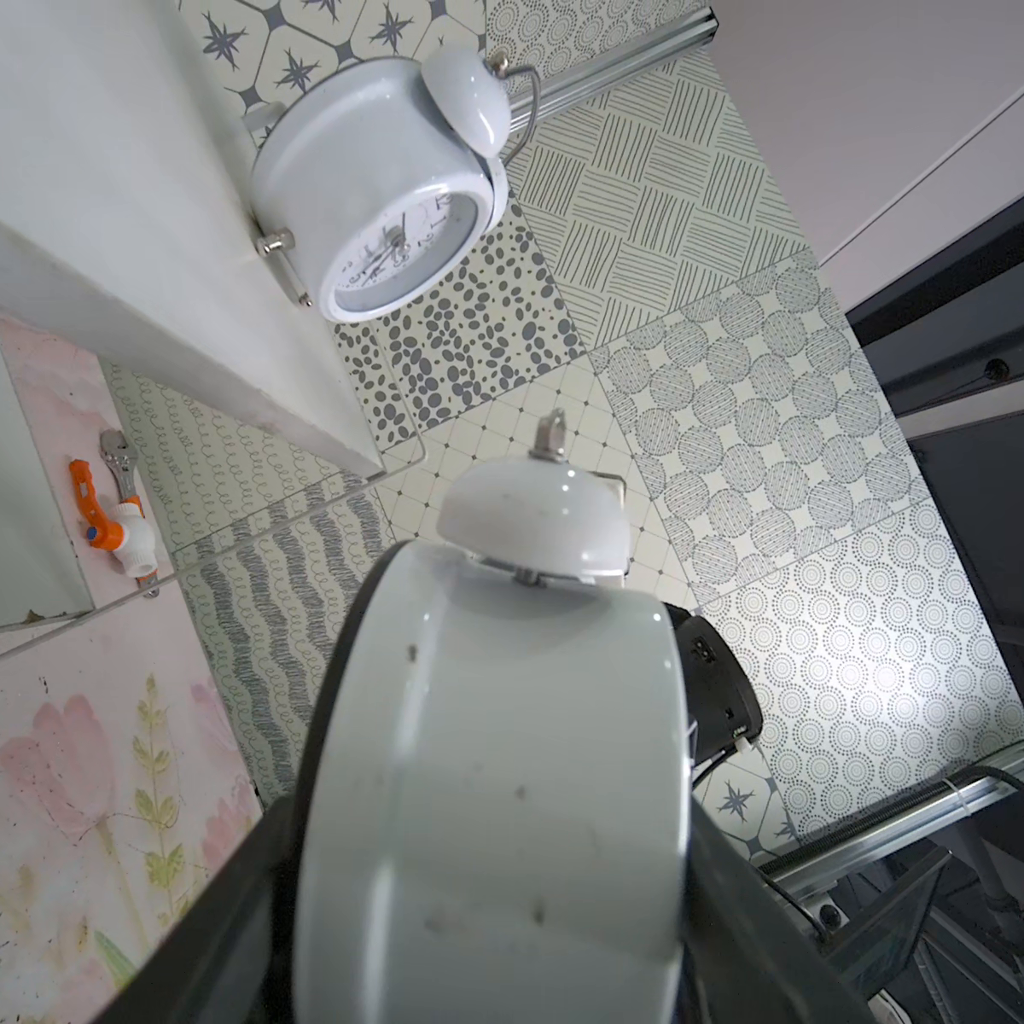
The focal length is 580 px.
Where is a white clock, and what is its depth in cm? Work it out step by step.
Position in the image: (381, 183)
Endpoints: (290, 265), (491, 73)
Size in the image = sqrt((491 - 290)^2 + (265 - 73)^2) = 278 px
Actual size: about 9.4 cm
Depth = focal length * actual size / size in the image = 580 * 9.4 / 278 = 19.6 cm
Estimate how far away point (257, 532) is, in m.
0.799
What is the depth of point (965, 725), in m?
0.753
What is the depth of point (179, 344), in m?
0.102
